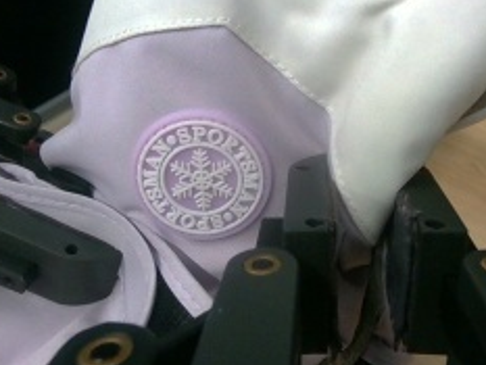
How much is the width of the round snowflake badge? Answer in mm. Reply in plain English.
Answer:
From the image, the width of the round snowflake badge is estimated at 28 mm.
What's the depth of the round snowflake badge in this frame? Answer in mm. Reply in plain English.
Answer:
The range from the camera to the round snowflake badge is 96 mm.
